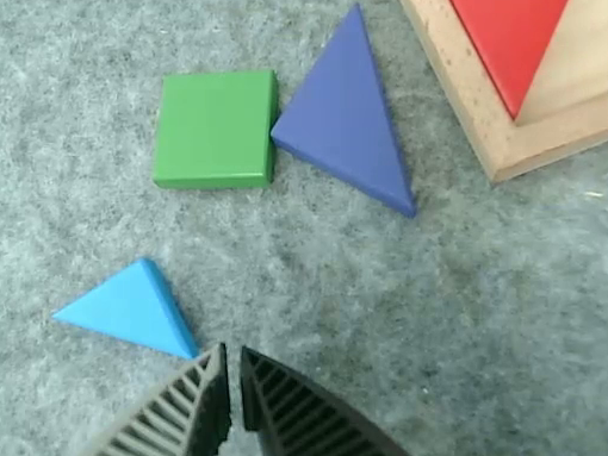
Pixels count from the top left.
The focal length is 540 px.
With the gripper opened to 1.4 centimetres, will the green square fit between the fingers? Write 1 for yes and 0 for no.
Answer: 0
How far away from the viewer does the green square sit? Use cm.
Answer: 16.1 centimetres.
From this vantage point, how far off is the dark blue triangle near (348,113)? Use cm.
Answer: 15.5 centimetres.
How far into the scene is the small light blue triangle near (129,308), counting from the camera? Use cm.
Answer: 15.0 centimetres.
